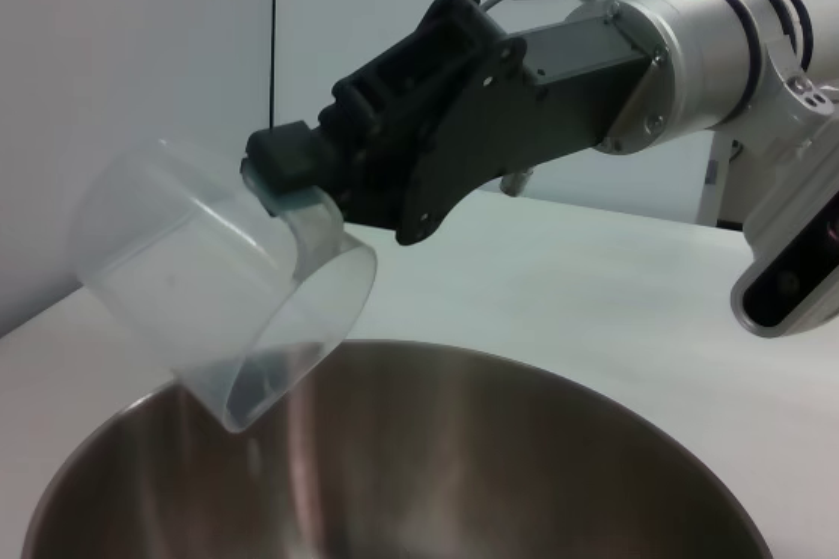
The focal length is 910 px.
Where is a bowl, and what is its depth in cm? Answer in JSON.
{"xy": [487, 437], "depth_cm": 37.4}
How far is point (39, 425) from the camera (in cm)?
47.0
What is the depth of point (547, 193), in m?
0.836
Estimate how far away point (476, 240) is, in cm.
73.5
